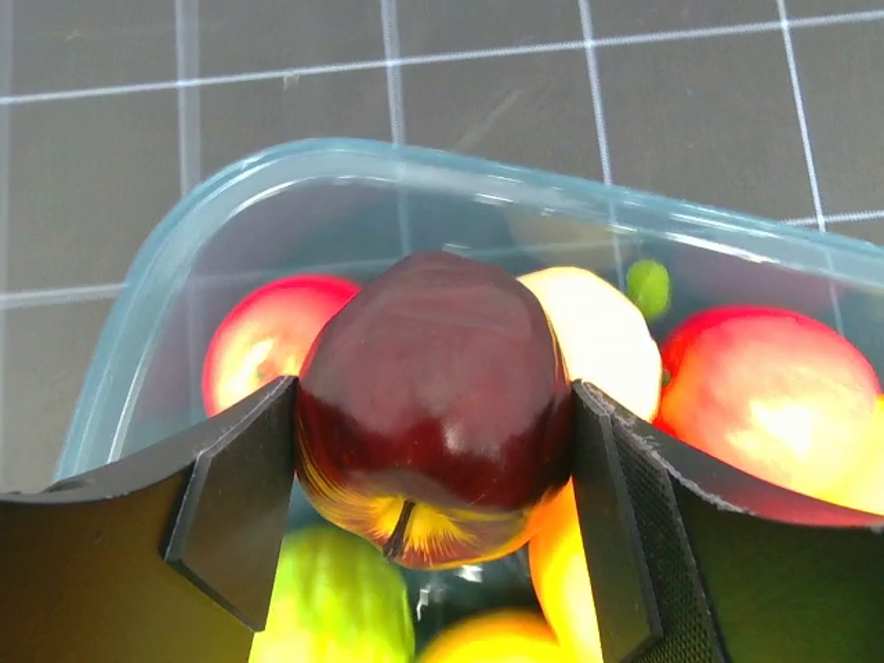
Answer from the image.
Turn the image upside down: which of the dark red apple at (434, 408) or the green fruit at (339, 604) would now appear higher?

The green fruit

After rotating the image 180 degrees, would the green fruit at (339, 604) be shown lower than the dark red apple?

No

